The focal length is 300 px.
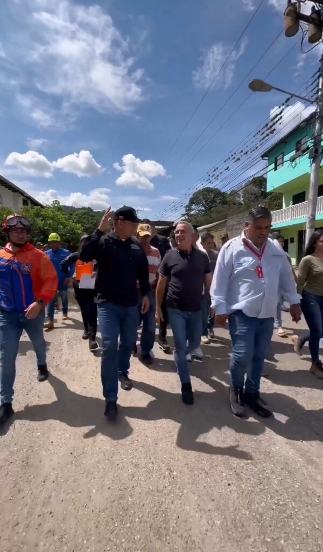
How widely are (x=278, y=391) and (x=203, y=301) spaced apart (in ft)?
5.08

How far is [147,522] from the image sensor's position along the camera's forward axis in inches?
71.6

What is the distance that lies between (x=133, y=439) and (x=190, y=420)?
600 millimetres

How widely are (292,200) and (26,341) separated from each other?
2322 cm

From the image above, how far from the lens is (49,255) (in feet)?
21.4

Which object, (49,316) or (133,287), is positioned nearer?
(133,287)

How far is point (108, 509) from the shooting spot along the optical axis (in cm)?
191

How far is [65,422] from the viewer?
9.41 ft

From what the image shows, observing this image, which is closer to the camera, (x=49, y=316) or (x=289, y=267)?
(x=289, y=267)

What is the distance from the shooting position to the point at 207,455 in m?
2.38

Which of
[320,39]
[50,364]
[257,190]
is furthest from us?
[257,190]

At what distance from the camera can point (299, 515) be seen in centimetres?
186

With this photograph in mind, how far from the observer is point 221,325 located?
116 inches

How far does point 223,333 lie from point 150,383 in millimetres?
2548

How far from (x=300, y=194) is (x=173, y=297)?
2248cm

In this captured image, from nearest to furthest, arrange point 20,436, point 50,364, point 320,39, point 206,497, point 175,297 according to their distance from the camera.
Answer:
point 206,497
point 20,436
point 175,297
point 50,364
point 320,39

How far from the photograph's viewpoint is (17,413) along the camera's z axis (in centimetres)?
302

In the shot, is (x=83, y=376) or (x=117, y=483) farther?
(x=83, y=376)

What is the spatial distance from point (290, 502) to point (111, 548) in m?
1.17

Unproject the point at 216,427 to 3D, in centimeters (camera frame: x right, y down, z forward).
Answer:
(51, 141, 274)

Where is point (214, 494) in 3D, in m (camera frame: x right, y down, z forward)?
(0.36, 1.48, 2.02)

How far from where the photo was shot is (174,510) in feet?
6.23

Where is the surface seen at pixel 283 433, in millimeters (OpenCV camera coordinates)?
(1107, 1423, 2674)
